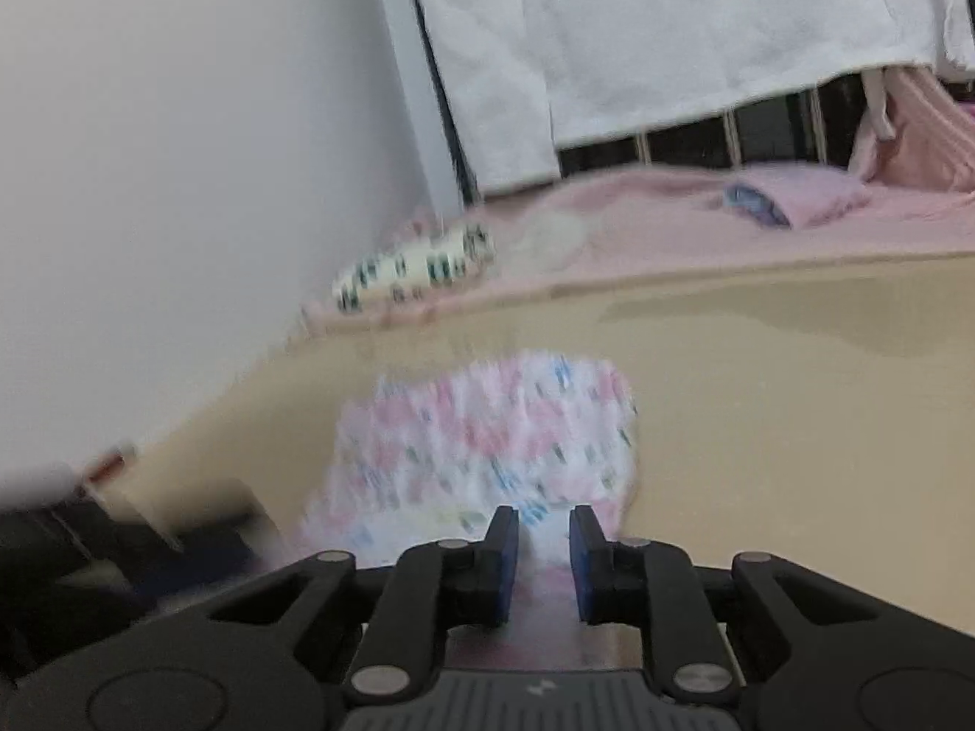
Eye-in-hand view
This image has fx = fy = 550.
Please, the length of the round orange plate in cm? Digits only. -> round orange plate not visible
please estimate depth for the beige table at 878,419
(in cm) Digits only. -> 22.0
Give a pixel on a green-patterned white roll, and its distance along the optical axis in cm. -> 414,268, 53.3 centimeters
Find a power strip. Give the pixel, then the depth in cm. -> not in view
